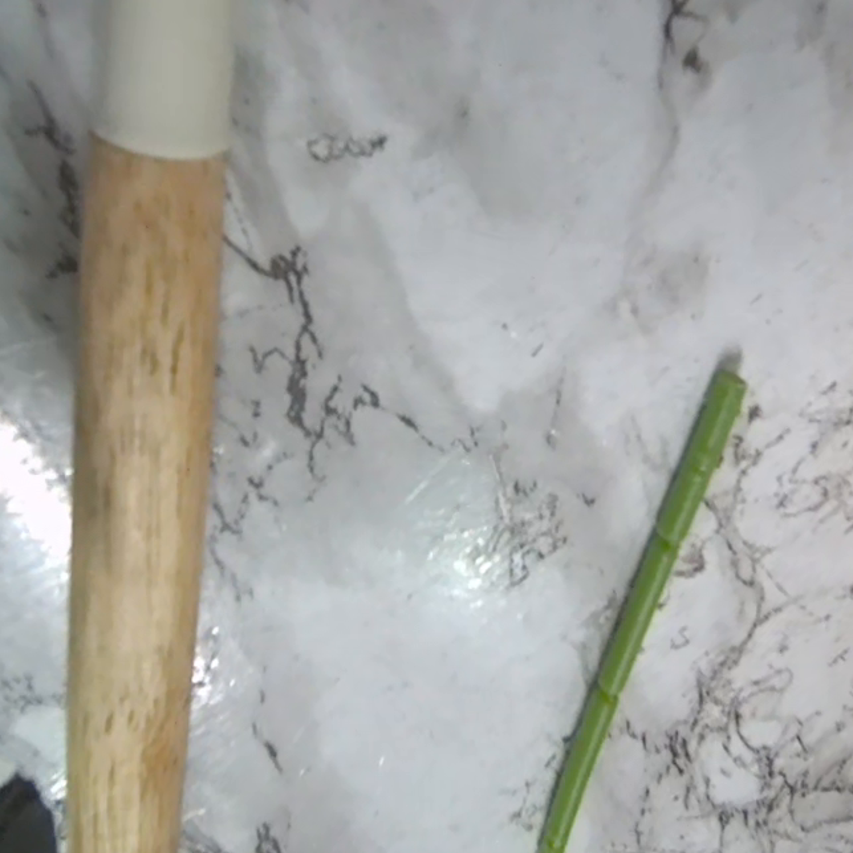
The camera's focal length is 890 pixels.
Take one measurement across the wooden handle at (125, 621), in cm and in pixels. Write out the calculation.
Physical span ≈ 1.6 cm
Edges: (70, 619), (195, 624)
Span in the image = sqrt((195 - 70)^2 + (624 - 619)^2) = 125 px
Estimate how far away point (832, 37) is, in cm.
13.3
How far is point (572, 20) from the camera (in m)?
0.119
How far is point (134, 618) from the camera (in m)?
0.118
